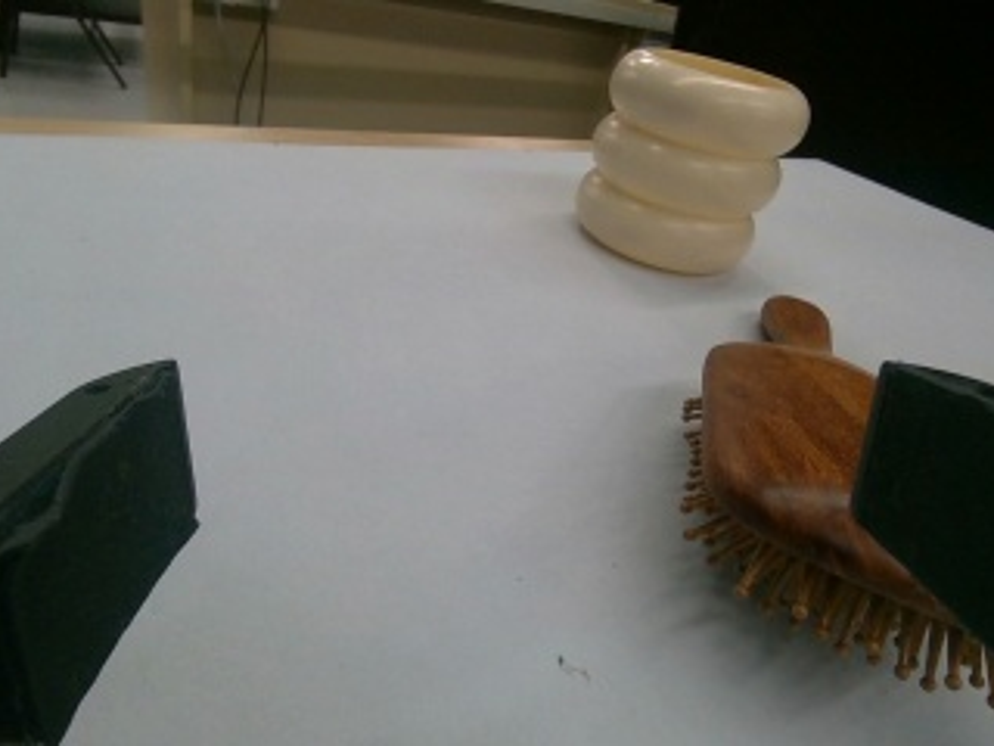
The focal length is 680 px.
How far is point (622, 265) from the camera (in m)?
0.369
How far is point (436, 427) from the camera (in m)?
0.223
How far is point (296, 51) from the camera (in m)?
1.479
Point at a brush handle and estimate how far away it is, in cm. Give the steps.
Pixel: (796, 324)
Opposite edges: (761, 315), (831, 329)
Apparent span = √((831 − 761)² + (329 − 315)²) = 71 px
Physical span ≈ 3.1 cm
Distance from the camera = focal length × physical span / apparent span = 680 × 3.1 / 71 = 29.7 cm
